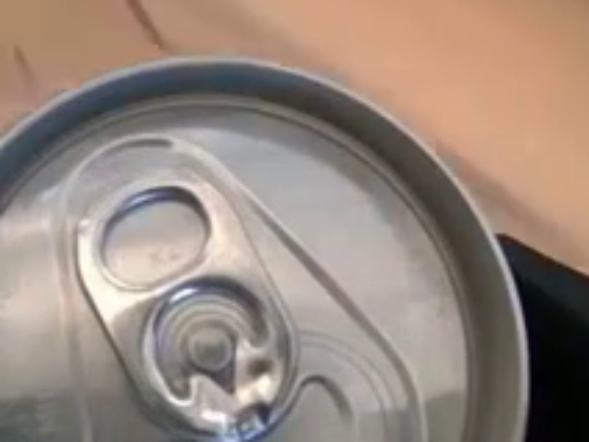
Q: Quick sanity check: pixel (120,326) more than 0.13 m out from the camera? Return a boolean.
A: False
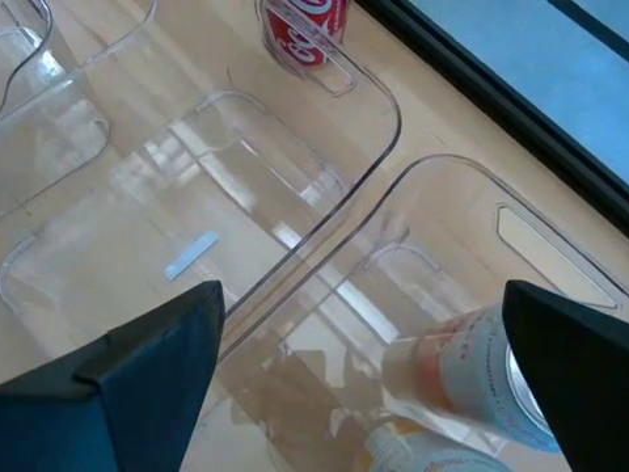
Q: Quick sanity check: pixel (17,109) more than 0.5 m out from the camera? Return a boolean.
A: False
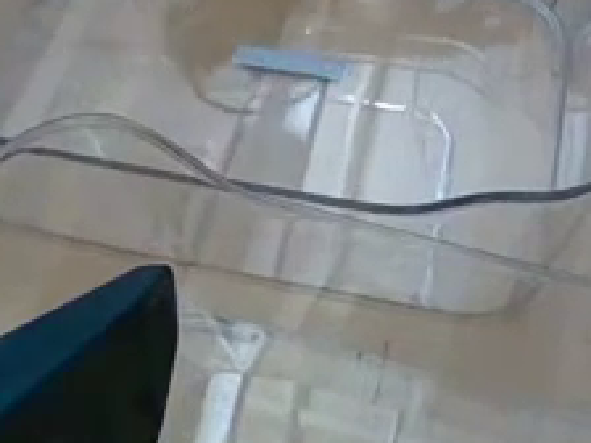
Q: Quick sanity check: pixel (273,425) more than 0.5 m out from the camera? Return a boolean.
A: False
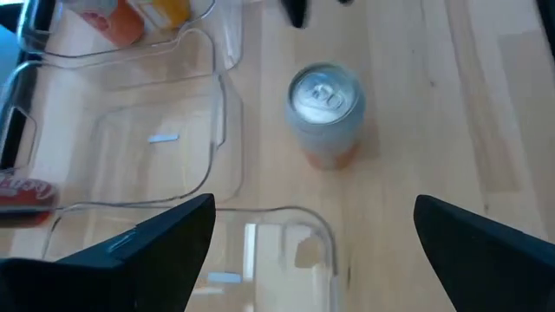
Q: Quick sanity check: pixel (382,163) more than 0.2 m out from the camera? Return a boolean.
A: True
